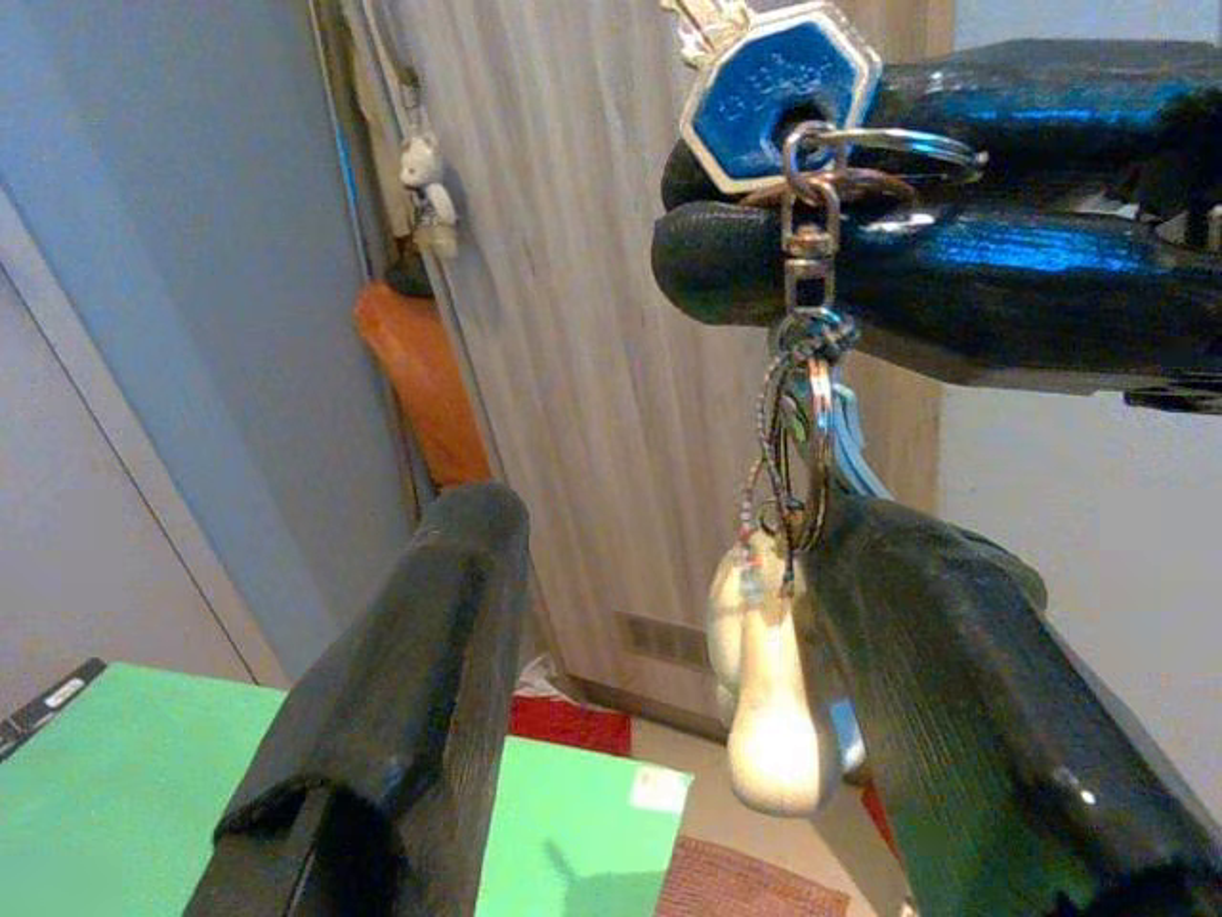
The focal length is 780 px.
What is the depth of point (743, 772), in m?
0.097
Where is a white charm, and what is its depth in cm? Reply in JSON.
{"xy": [783, 736], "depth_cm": 9.4}
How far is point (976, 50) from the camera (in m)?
0.087
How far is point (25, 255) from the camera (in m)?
0.789
